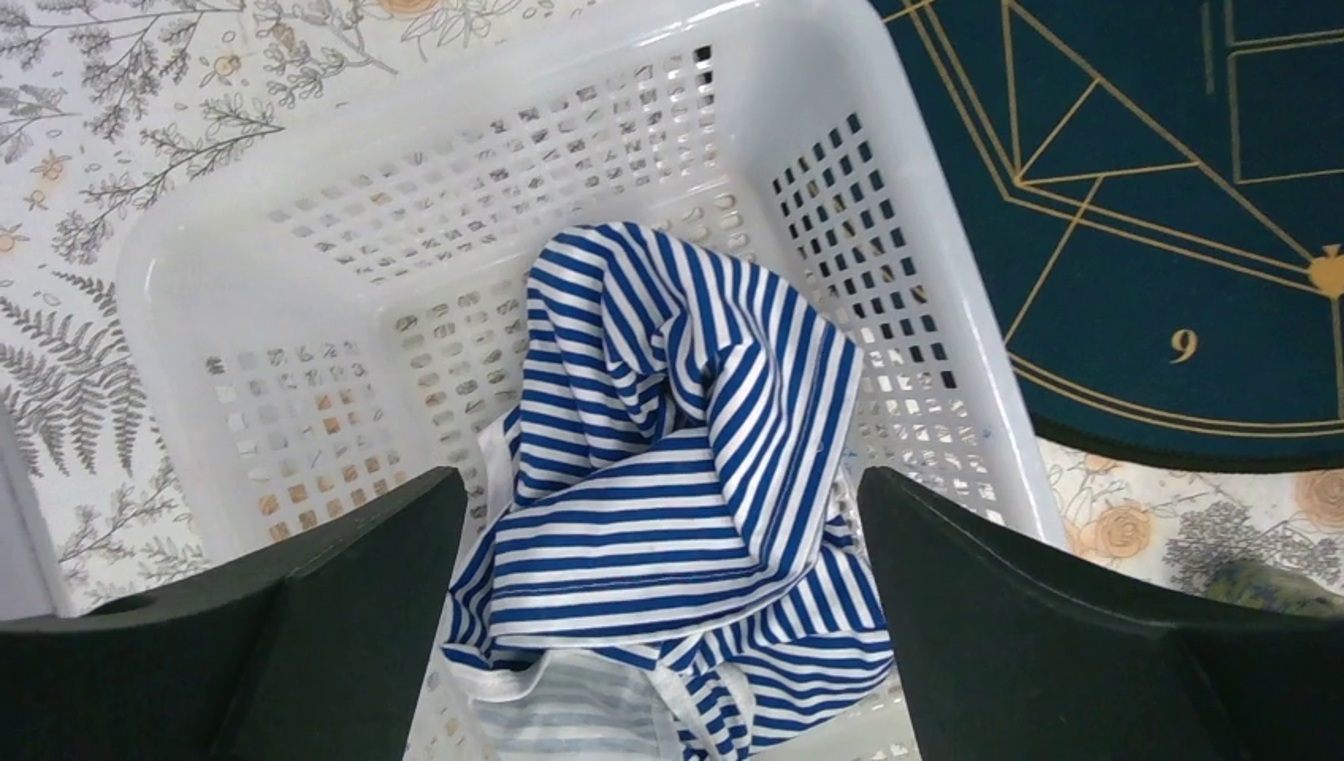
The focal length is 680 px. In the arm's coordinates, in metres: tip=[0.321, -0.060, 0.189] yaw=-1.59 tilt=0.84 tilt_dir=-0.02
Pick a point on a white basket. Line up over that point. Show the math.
White basket: pixel (707, 118)
Going straight down, the gripper lands at: (667, 422)
Gap right in the picture ≈ 0.016 m
Gap up in the picture ≈ 0.120 m
Picture right, in the arm's axes = (cos(yaw), sin(yaw)) = (cos(-1.59), sin(-1.59)) = (-0.019, -1.000)
Picture up, in the arm's axes = (-sin(yaw), cos(yaw)) = (1.000, -0.019)
Move = gap right × picture right + gap up × picture up = 0.016 × (-0.019, -1.000) + 0.120 × (1.000, -0.019) = (0.120, -0.018) m
New position = tip + move = (0.321, -0.060) + (0.120, -0.018) = (0.441, -0.078) m
Length of the move = √(0.120² + (-0.018)²) = 0.121 m
Lined up before moving (within 0.02 m)? 0.121 ≥ 0.02, so no
